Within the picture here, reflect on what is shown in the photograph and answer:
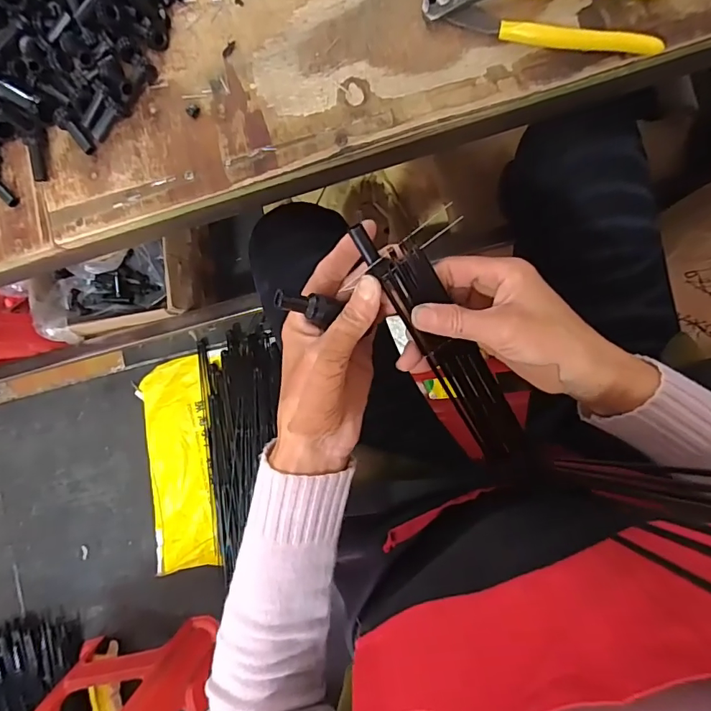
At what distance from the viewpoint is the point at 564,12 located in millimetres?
325

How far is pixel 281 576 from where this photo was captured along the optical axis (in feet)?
1.05

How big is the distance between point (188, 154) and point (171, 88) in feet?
0.19

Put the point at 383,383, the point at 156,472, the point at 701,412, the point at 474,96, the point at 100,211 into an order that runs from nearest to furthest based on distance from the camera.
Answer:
1. the point at 701,412
2. the point at 474,96
3. the point at 100,211
4. the point at 383,383
5. the point at 156,472

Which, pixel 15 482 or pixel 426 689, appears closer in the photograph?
pixel 426 689

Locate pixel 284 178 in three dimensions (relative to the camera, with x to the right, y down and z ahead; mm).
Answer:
(-57, -143, 366)

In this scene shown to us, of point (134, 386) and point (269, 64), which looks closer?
point (269, 64)

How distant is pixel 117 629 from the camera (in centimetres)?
116.6

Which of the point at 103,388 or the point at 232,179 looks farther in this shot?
the point at 103,388

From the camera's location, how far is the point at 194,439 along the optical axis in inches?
44.96

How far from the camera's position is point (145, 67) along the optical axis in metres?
0.37

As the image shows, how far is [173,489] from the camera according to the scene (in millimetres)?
1136

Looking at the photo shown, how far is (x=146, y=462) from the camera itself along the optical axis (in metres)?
1.16

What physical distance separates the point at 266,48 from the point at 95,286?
788 mm

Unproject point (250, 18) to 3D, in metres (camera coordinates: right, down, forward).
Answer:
(-0.085, -0.271, 0.364)

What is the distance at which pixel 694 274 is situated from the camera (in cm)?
66.7

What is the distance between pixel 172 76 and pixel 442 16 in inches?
8.60

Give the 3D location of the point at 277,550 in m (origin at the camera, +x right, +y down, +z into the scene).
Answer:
(-0.053, 0.131, 0.316)

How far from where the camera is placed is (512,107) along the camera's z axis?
33.7cm

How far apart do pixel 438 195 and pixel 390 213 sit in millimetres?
132

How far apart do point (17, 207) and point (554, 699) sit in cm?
49.7

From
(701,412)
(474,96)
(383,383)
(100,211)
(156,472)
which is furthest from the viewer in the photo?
(156,472)

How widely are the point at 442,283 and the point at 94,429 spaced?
1160mm
